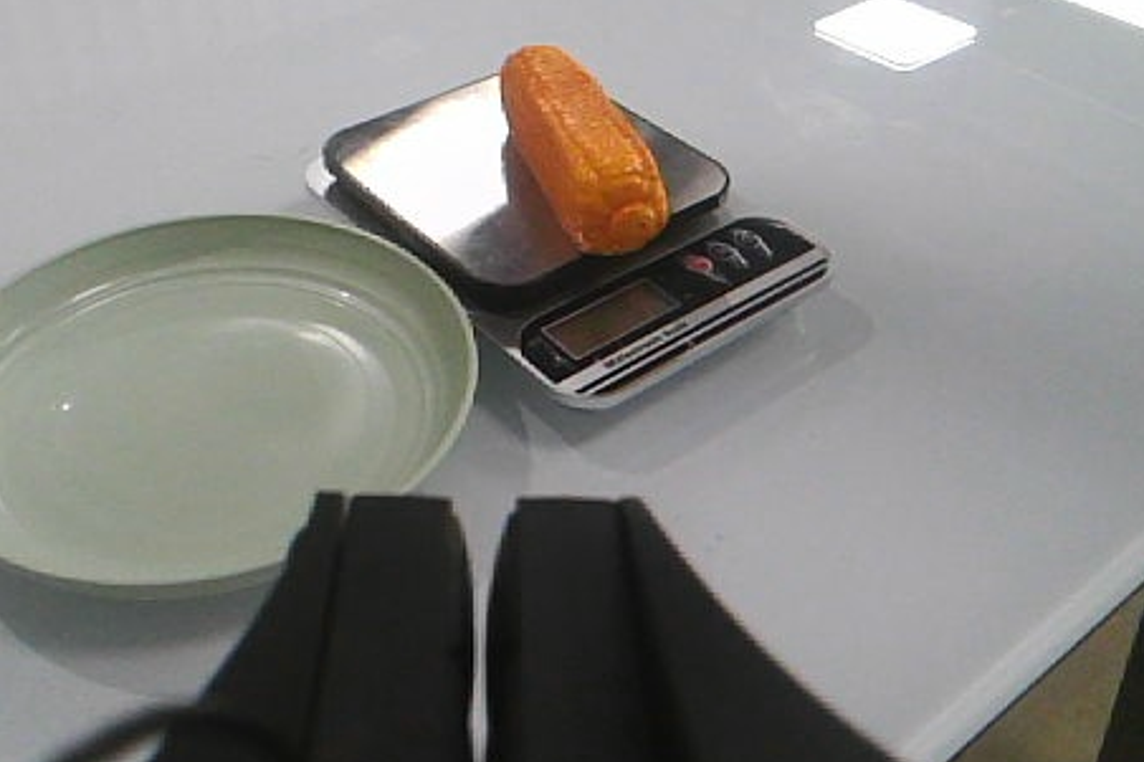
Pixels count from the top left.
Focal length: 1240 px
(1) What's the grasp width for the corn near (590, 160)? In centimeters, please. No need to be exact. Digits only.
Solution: 4
